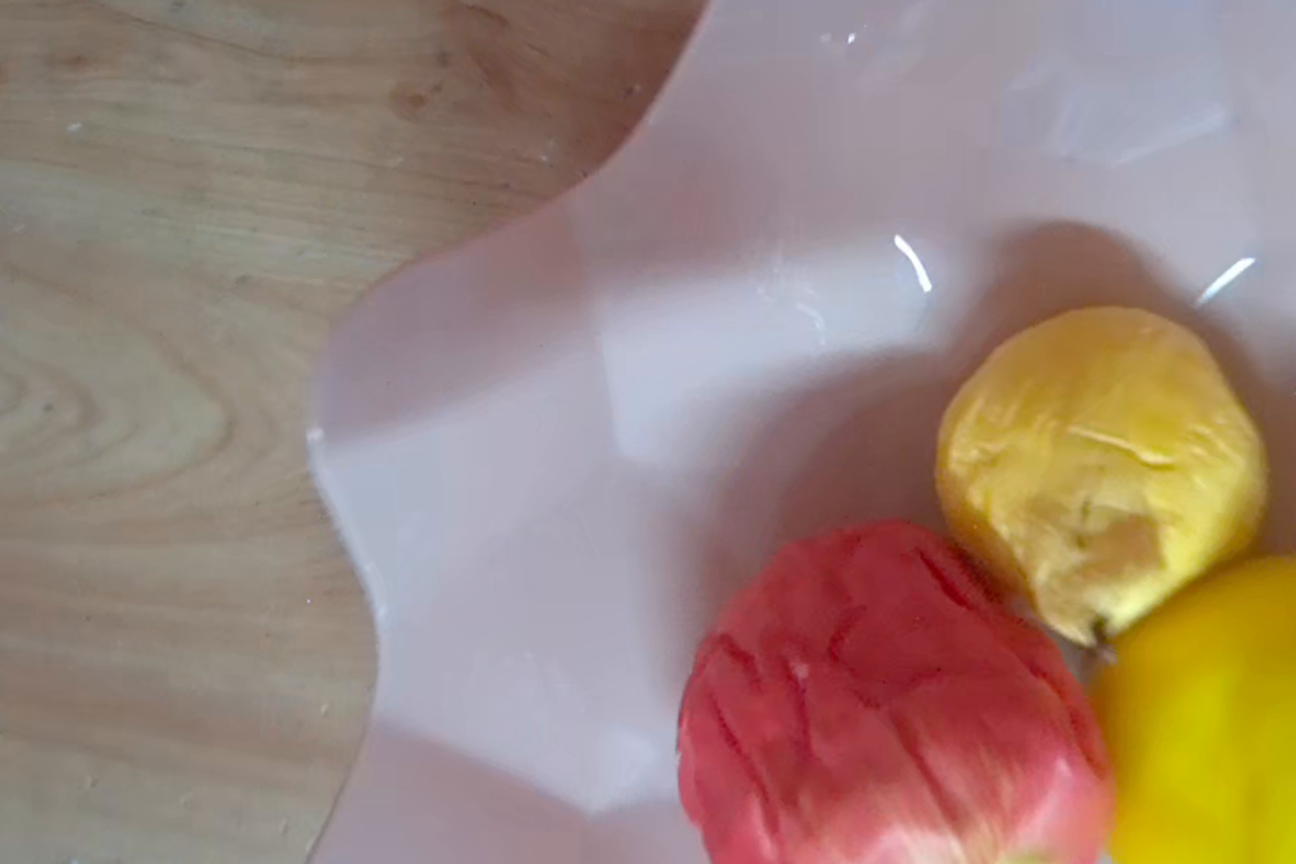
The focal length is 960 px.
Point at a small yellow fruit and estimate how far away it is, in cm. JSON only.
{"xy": [1096, 464], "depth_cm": 15.6}
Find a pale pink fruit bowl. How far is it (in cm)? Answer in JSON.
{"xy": [582, 479], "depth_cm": 18.0}
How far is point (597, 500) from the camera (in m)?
0.18
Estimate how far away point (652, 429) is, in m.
0.18
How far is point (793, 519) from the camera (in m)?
0.20
